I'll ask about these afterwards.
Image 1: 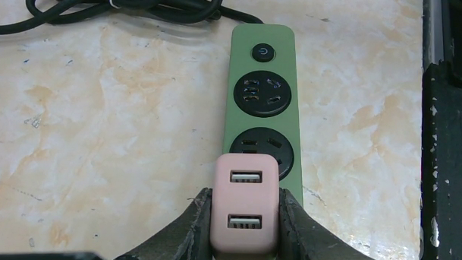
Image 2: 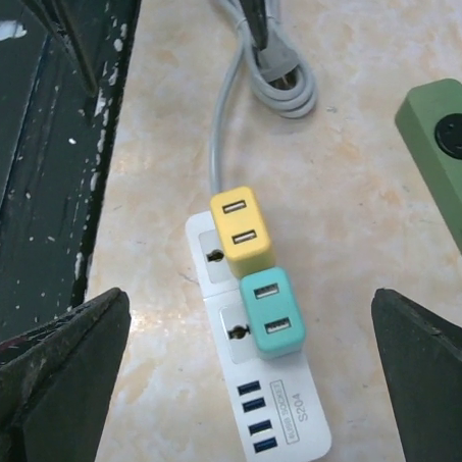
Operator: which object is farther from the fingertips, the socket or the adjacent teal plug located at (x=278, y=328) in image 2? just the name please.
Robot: The socket.
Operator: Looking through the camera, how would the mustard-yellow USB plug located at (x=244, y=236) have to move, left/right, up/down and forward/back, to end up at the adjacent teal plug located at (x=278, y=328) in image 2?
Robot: Right 1.7 centimetres, down 4.4 centimetres, back 1.5 centimetres.
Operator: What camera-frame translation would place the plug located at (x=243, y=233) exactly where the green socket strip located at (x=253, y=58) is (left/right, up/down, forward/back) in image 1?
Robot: Right 0.6 centimetres, up 9.4 centimetres, forward 10.7 centimetres.
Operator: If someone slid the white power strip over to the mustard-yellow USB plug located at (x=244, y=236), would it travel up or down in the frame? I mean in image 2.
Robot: Up.
